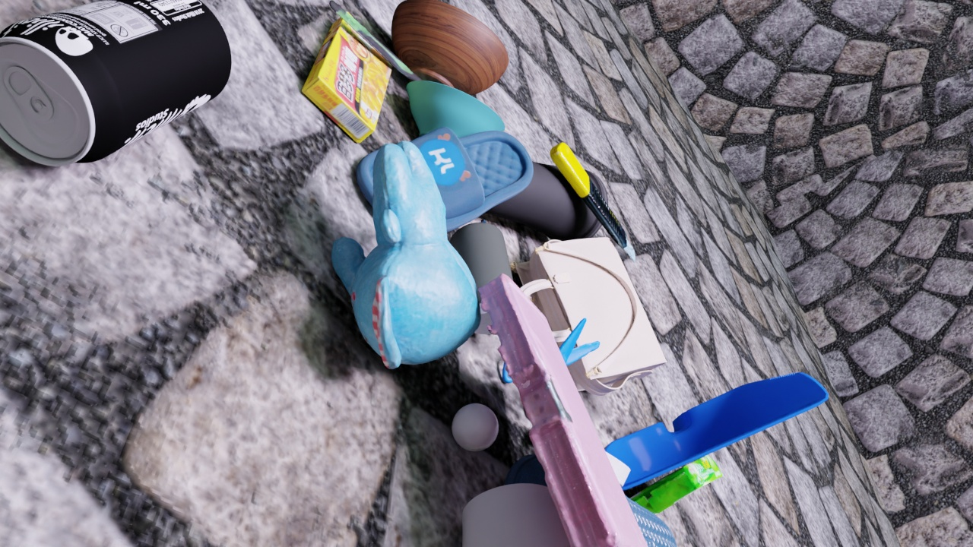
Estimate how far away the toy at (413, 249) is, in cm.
56.1
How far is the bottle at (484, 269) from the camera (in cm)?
70.8
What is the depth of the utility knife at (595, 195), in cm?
87.6
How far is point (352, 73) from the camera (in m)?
0.708
